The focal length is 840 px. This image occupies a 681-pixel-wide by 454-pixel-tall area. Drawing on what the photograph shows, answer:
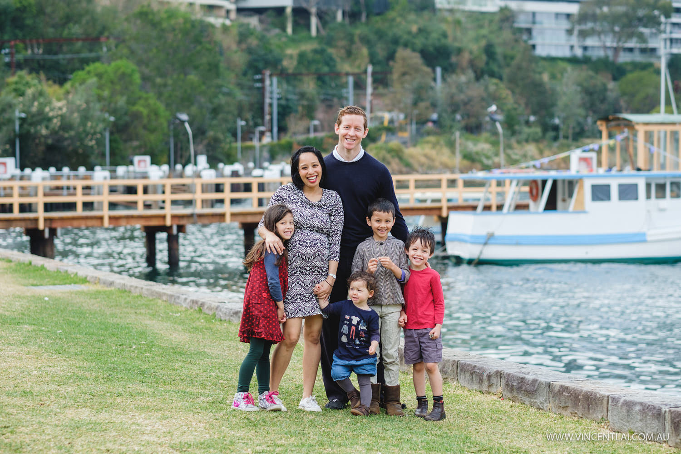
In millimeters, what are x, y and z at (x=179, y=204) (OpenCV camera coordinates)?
(-5671, -776, 29594)

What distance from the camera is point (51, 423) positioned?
16.3ft

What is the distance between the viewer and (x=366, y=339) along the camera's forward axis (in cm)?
565

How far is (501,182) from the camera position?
34688 millimetres

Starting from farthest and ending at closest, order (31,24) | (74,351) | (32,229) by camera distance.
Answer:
(31,24)
(32,229)
(74,351)

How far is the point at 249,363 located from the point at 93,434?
1.16 metres

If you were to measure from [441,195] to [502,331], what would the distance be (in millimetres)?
15207

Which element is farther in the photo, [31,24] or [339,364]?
[31,24]

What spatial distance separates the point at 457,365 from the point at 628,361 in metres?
5.18

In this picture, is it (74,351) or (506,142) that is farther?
(506,142)

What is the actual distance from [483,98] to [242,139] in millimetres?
22349

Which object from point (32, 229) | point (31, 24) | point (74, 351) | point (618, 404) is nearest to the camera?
point (618, 404)

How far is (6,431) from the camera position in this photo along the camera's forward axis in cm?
475

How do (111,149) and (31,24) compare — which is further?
(31,24)

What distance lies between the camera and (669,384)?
32.0 ft

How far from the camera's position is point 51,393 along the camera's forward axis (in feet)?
18.6

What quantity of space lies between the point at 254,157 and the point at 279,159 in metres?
2.01

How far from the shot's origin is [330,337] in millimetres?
5930

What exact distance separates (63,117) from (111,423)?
44406 mm

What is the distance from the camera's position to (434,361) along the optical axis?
5637 millimetres

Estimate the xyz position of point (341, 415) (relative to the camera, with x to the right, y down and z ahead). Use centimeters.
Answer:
(0, 126, 563)

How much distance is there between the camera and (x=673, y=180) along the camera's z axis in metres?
24.9

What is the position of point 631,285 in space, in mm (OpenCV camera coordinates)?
(6848, 1372, 19750)
